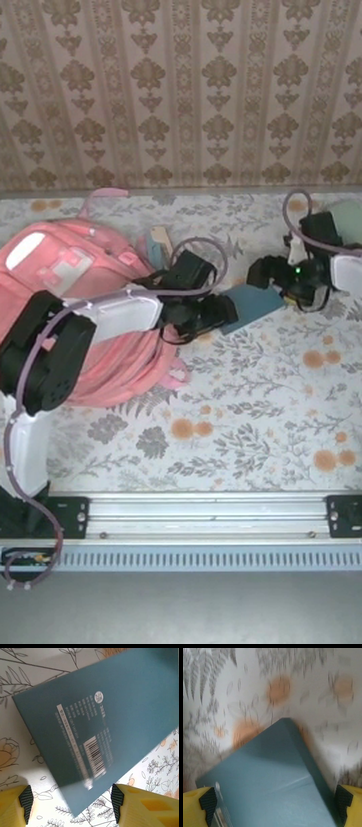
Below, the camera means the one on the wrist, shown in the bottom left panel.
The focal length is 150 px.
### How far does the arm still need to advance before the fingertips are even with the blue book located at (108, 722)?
around 2.7 cm

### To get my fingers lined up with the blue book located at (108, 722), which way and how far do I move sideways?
2.6 cm right

